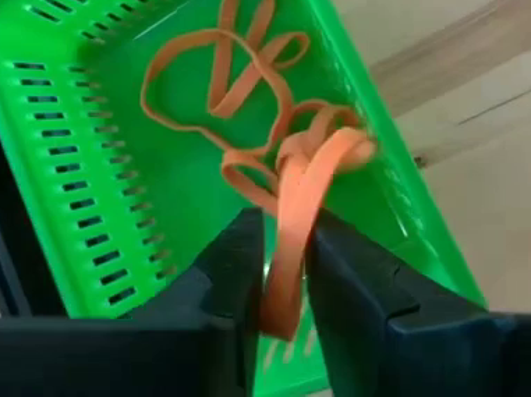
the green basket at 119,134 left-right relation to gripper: left
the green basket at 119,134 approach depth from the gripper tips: 8.4 cm
